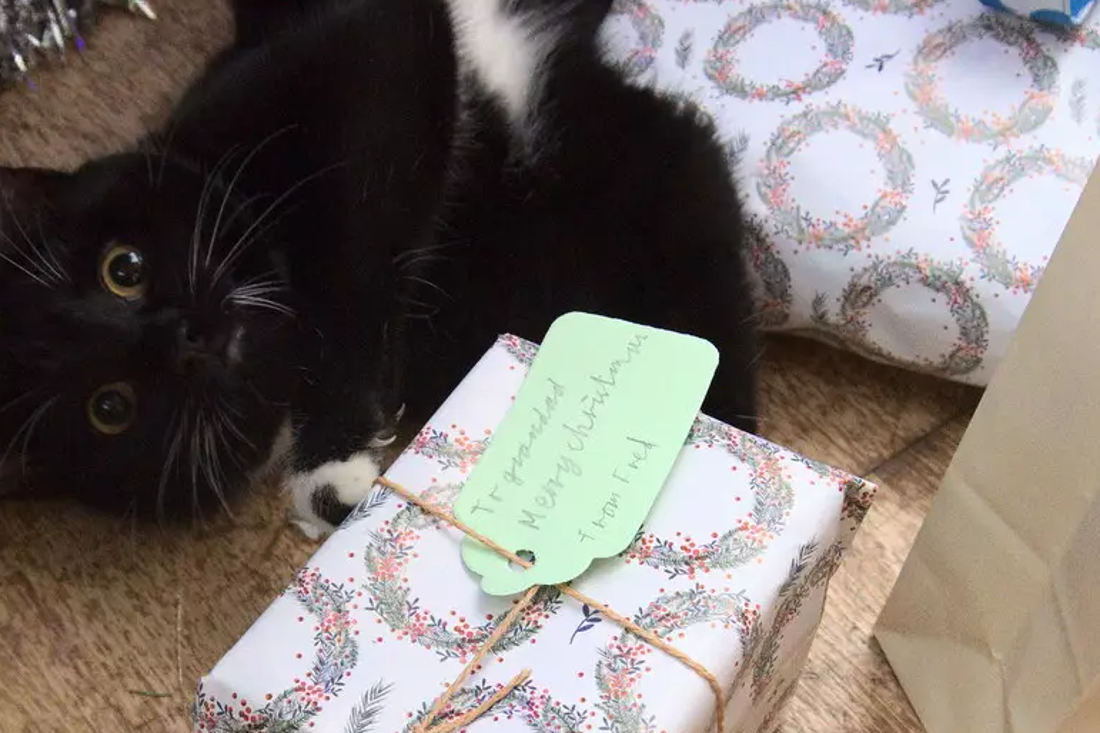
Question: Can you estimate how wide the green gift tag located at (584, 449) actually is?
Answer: Maybe 5.1 cm.

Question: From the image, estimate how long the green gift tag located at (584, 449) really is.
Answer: I make the green gift tag located at (584, 449) about 9.5 cm.

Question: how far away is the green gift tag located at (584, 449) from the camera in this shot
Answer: That's 52.8 cm.

